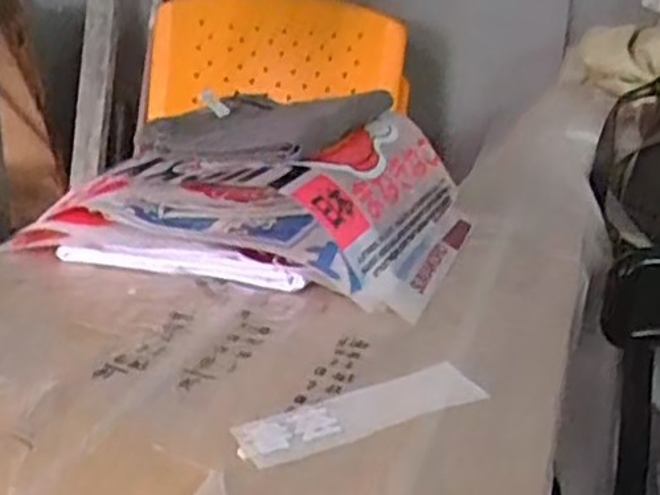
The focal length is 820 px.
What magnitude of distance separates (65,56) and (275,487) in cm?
124.2

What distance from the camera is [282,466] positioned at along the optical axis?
0.51 metres

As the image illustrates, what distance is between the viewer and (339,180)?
732 mm

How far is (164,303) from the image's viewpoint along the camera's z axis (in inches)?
28.41

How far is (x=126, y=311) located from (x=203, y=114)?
0.24 m

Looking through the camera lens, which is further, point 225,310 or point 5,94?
point 5,94

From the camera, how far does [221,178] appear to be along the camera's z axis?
0.74 m

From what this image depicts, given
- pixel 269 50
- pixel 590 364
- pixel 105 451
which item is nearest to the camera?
pixel 105 451

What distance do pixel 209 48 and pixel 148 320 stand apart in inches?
35.77

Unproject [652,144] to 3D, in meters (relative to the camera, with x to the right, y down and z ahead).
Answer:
(0.430, -0.136, 1.084)

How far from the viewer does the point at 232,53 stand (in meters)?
1.52

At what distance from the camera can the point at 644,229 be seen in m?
1.07

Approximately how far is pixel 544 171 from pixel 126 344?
706mm

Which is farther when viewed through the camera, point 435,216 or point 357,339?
point 435,216

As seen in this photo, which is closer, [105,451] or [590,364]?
[105,451]

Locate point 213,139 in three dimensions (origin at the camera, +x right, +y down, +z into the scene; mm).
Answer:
(-113, -104, 800)

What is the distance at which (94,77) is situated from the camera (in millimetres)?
1519

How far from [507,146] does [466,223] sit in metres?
0.34

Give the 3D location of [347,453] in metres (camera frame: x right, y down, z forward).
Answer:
(0.011, 0.130, 0.521)

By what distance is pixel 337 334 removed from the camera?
2.177 ft

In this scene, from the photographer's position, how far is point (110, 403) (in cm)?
58.4

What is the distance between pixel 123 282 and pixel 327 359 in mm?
239

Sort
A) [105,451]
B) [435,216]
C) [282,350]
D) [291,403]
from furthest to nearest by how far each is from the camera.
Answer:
[435,216], [282,350], [291,403], [105,451]
